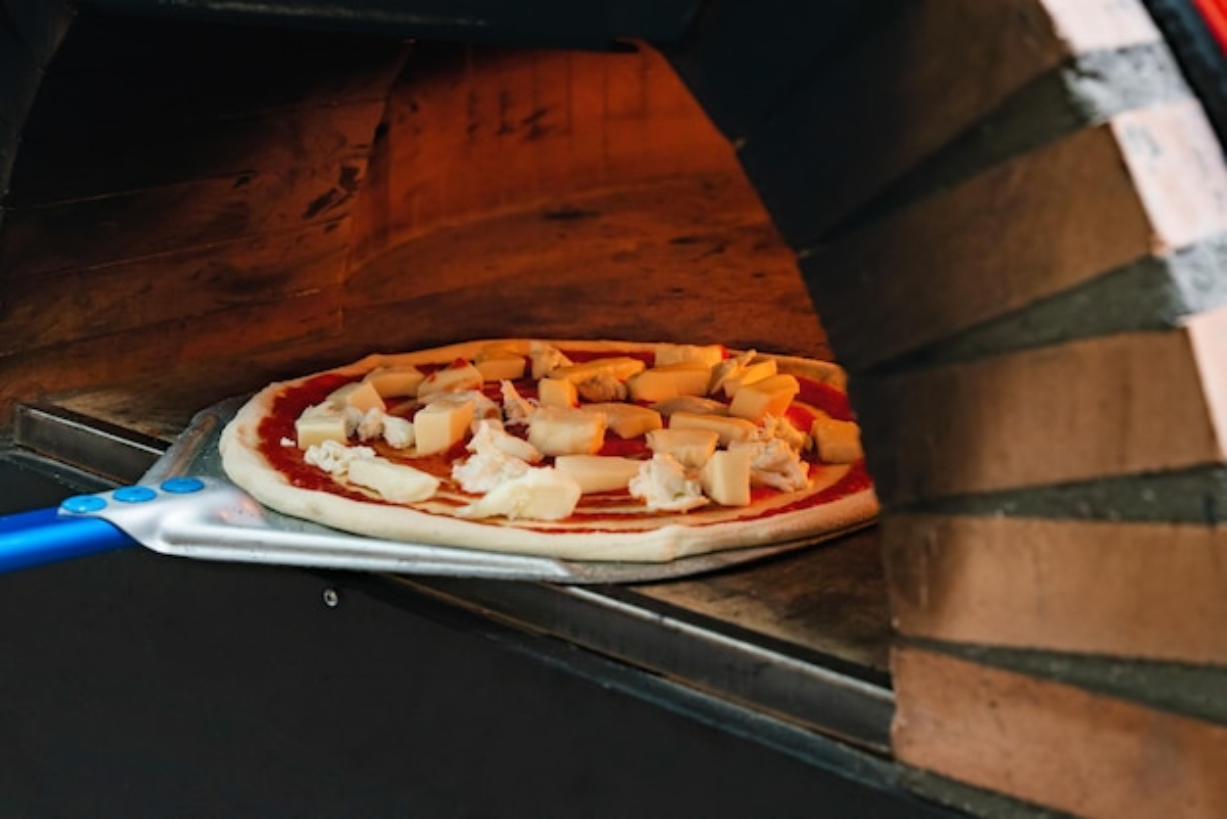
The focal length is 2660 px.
The z-distance from the camera to the pizza crust @ x=520, y=533 is one hundred sixteen centimetres.
From the viewpoint of this photo, the yellow cheese piece @ x=600, y=369 is one hundred thirty-nine centimetres away.
The segment joining the pizza @ x=561, y=451 and the yellow cheese piece @ x=600, y=369 has a length of thirteen centimetres.
Checking the point at x=1084, y=361 against the point at x=487, y=631, the one with less depth is the point at x=1084, y=361.
Looking through the camera, the white cheese piece @ x=530, y=496 is about one hundred nineteen centimetres away.
The estimated distance from the white cheese piece @ x=530, y=496 to the pizza crust @ x=520, y=533 is four centimetres.
Seen from the camera, the pizza @ x=561, y=451 lies at a depth of one hundred twenty-seven centimetres.
The vector from the point at x=979, y=77 to the point at x=1084, y=361 has a length of eleven centimetres.
